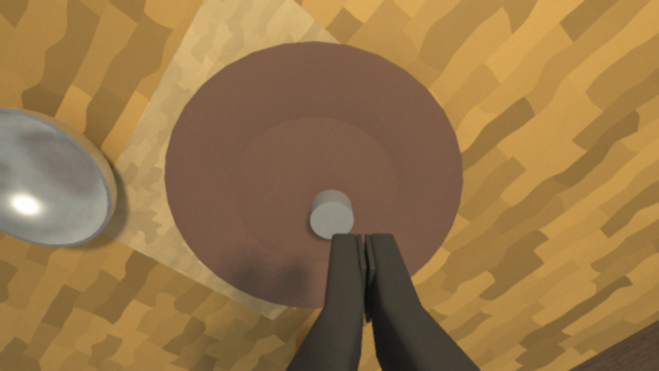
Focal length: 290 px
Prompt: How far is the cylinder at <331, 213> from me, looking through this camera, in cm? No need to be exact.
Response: 26 cm

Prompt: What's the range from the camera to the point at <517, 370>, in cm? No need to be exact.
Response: 41 cm

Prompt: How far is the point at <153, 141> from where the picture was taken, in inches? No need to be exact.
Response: 10 in

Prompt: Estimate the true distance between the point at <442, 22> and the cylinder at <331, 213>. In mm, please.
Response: 174 mm

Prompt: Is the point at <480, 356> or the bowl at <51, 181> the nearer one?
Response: the bowl at <51, 181>

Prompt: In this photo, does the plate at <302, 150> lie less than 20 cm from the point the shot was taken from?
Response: no

